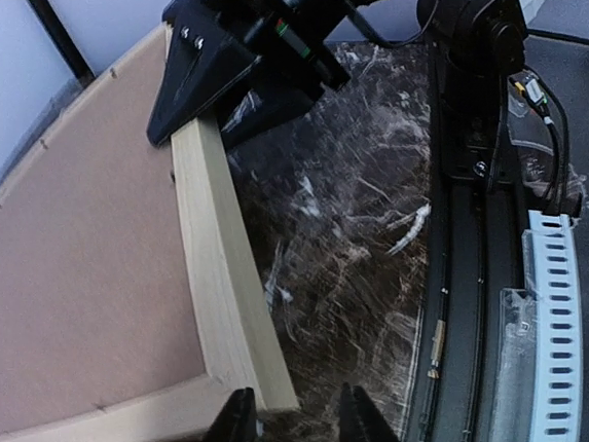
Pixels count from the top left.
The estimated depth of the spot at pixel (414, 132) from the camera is 326 mm.
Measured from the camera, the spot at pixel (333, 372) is 225 mm away.
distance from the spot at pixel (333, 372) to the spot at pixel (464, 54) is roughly 247 mm
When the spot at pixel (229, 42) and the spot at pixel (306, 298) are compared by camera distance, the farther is the spot at pixel (306, 298).
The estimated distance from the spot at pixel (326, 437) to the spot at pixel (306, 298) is 103 mm.
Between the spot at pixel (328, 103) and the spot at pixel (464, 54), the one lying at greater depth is the spot at pixel (328, 103).
